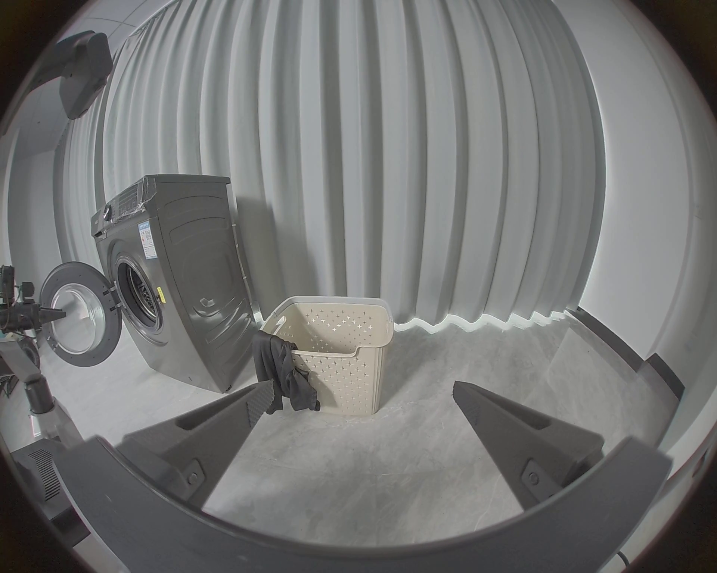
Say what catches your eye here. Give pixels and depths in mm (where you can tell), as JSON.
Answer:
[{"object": "hanging garment", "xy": [281, 370], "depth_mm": 485}, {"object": "dark ledge", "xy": [635, 359]}, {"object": "basket", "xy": [337, 350]}]

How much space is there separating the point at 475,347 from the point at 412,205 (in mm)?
782

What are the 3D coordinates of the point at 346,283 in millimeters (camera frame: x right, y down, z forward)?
(-70, -13, 1057)

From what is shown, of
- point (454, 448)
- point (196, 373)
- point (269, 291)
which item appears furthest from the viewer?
point (269, 291)

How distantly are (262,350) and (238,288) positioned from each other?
1.506 feet

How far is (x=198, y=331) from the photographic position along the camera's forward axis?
0.545 metres

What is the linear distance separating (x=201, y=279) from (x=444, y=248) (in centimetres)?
104.1

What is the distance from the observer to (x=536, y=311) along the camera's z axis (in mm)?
1020

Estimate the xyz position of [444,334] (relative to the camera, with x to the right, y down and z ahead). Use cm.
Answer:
(47.8, 27.3, 101.6)

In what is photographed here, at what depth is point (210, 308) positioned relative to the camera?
0.615 m

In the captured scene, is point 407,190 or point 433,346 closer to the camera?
point 407,190

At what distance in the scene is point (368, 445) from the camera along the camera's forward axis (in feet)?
1.667

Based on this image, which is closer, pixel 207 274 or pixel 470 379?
pixel 207 274

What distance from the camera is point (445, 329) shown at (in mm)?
1052

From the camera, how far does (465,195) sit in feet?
2.649

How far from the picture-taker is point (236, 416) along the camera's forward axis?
65mm

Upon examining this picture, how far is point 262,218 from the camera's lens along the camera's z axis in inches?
36.31

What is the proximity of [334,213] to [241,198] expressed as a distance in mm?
481
